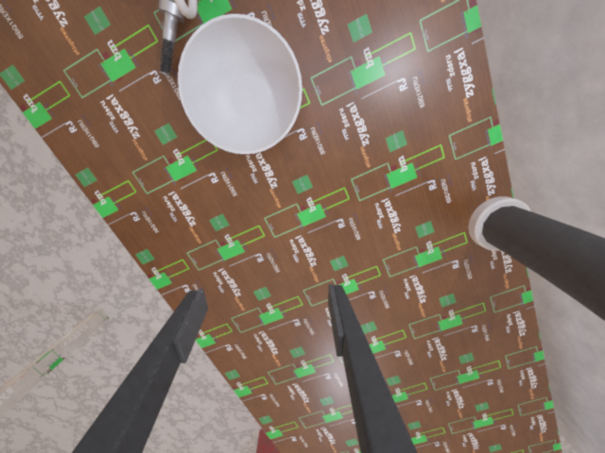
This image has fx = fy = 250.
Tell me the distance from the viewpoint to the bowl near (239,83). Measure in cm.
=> roughly 35.7 cm
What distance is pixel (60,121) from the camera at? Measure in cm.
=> roughly 38.2 cm
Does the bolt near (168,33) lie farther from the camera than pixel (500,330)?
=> nope
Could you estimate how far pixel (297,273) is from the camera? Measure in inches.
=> roughly 18.2 in
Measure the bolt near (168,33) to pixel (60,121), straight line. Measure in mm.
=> roughly 225 mm
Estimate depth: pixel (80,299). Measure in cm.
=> roughly 146.1 cm
